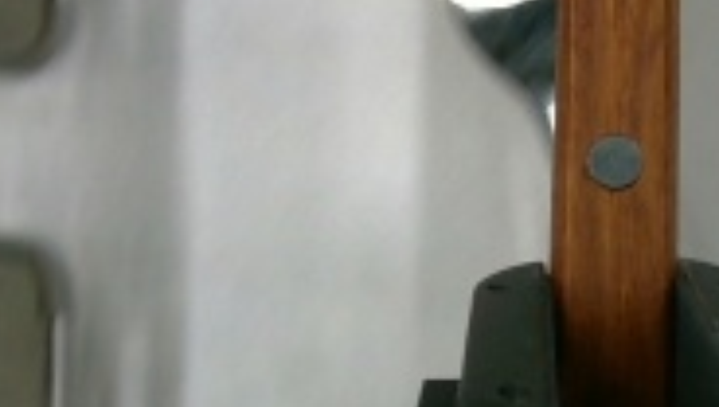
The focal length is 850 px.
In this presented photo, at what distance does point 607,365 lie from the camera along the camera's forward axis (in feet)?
0.268

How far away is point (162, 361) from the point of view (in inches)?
6.41

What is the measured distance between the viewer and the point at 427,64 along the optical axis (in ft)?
0.495

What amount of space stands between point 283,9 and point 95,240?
0.054 meters

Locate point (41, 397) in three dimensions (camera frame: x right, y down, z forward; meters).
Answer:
(-0.056, 0.035, 0.164)

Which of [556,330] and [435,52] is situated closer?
[556,330]

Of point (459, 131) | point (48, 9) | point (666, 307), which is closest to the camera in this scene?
point (666, 307)

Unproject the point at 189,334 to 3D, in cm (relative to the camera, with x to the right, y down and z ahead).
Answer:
(-3.0, 2.4, 16.1)

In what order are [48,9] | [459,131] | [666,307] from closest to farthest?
1. [666,307]
2. [459,131]
3. [48,9]

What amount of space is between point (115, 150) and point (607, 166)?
0.110 m

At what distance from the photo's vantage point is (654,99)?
8.1cm

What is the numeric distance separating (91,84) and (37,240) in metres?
0.031

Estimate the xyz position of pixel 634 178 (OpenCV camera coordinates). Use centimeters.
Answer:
(2.7, -0.3, 8.1)

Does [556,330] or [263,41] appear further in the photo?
[263,41]

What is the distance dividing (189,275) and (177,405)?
2.4 centimetres

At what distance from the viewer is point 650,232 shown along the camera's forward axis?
3.19 inches

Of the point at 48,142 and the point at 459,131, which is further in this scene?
the point at 48,142

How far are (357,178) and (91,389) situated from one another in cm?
6.3

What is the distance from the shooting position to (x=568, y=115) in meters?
0.084

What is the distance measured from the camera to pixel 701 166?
0.134 meters

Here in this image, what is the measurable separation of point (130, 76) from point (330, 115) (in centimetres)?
3.9

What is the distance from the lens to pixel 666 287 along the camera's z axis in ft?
0.266

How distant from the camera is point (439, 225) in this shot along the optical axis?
148 millimetres
